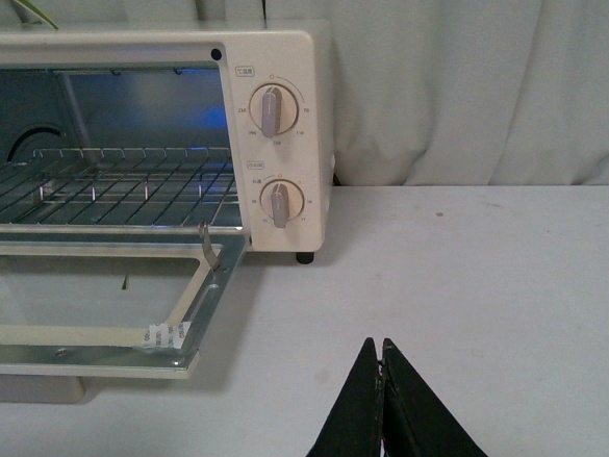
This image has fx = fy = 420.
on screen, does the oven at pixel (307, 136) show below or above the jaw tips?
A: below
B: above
B
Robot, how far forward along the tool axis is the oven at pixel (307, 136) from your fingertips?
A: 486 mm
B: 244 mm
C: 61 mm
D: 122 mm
B
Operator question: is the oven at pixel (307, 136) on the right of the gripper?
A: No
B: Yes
A
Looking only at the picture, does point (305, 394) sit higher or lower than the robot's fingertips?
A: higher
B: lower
B
